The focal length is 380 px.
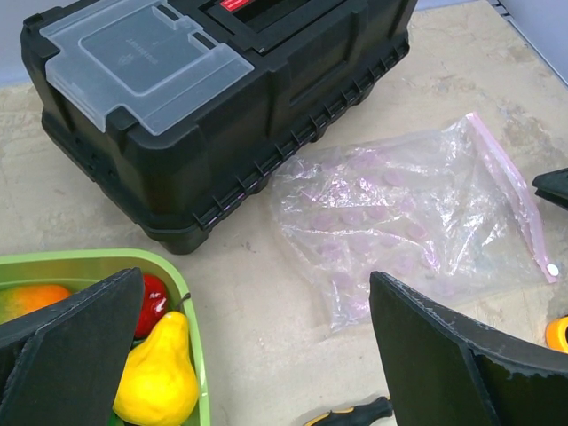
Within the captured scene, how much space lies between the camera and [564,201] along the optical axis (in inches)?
19.19

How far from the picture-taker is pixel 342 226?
19.46 inches

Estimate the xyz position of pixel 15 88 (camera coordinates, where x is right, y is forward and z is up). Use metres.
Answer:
(-0.371, 0.514, 0.172)

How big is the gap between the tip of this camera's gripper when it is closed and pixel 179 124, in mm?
169

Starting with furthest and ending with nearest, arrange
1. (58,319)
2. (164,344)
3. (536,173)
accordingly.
(536,173) > (164,344) > (58,319)

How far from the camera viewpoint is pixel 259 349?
41.3cm

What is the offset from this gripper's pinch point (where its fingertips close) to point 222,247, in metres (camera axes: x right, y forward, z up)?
(-0.063, 0.311, -0.016)

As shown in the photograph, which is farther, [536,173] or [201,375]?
[536,173]

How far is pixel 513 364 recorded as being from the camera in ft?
0.212

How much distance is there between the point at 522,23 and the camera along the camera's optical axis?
78.6cm

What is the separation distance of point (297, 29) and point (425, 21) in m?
0.477

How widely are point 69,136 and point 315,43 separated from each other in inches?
9.61

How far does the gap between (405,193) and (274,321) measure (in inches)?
9.92

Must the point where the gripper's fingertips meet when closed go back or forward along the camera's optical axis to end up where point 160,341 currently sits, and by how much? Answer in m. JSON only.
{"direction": "forward", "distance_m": 0.158}

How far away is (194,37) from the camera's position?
0.318 m

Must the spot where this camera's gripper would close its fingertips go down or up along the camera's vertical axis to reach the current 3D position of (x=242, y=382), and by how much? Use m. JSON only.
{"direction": "down", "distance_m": 0.151}

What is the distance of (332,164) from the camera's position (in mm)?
534

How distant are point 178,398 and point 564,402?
0.287 m

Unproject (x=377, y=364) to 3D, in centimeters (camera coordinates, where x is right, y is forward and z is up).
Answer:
(10.3, 42.5, -16.8)

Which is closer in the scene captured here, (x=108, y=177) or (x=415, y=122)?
(x=108, y=177)

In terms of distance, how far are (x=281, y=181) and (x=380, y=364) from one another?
251 mm

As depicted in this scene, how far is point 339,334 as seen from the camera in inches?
17.06

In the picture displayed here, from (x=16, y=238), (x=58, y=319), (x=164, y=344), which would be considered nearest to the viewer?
(x=58, y=319)

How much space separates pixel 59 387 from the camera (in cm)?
8.8

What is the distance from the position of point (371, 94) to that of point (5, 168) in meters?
0.519

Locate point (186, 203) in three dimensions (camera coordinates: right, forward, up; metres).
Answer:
(-0.085, 0.330, 0.008)
